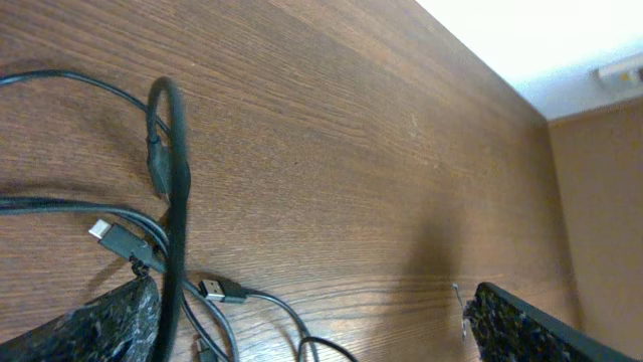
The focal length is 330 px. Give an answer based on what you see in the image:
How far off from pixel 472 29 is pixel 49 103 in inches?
23.07

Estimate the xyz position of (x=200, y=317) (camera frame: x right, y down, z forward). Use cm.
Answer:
(-7.4, 8.3, 19.8)

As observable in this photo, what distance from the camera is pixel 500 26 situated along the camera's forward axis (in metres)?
0.537

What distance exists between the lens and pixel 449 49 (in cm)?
52.6

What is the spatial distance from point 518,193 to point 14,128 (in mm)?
719

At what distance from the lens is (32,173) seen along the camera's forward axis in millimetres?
157

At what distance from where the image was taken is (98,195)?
0.174 m

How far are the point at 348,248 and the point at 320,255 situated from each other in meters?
0.034

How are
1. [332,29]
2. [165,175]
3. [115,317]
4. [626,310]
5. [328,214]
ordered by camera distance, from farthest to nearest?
[626,310]
[332,29]
[328,214]
[165,175]
[115,317]

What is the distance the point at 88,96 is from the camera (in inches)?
7.02

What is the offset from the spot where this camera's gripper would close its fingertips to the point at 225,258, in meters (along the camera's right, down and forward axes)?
(-0.063, 0.017, 0.120)

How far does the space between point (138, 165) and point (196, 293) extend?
83 mm

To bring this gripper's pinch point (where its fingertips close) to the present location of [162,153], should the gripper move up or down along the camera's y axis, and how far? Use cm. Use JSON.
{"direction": "up", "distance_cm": 5.1}

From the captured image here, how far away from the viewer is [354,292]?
290 mm

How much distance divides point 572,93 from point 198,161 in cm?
89.9

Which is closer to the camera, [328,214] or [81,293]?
[81,293]

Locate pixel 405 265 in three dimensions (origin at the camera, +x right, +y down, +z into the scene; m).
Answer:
(0.088, 0.090, 0.347)

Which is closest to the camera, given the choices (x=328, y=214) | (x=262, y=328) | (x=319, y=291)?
(x=262, y=328)

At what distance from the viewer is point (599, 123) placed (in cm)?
84.9

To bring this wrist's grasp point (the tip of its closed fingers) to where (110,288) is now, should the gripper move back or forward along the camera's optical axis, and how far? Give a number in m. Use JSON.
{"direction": "forward", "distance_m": 0.075}

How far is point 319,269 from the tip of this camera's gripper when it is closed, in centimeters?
17.6

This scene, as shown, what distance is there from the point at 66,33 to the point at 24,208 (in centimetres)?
9.7

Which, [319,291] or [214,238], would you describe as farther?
[319,291]

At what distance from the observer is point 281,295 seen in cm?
24.0

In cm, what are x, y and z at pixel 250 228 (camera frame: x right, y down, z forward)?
(-5.1, 3.3, 23.1)

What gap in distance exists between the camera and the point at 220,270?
21.2 centimetres

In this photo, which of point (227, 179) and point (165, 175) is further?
point (227, 179)
